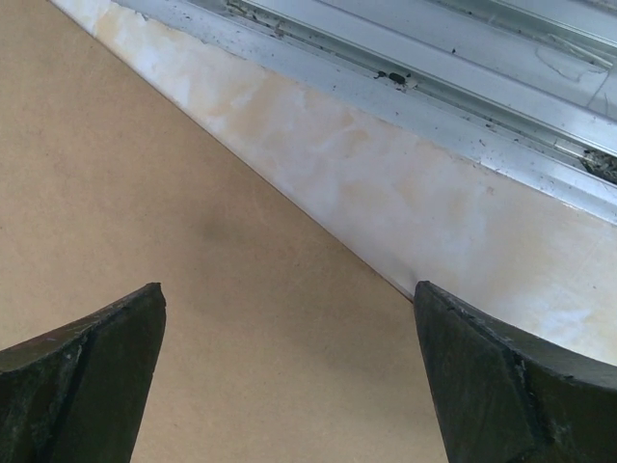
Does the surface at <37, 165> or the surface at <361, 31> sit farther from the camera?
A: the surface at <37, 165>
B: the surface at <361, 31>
A
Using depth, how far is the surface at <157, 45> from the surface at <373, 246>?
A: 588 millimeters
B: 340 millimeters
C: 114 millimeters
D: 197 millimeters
C
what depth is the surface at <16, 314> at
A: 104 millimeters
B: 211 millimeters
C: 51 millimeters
B
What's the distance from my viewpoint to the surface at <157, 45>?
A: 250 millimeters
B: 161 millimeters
B
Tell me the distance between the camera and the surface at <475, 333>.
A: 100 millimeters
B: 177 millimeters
A
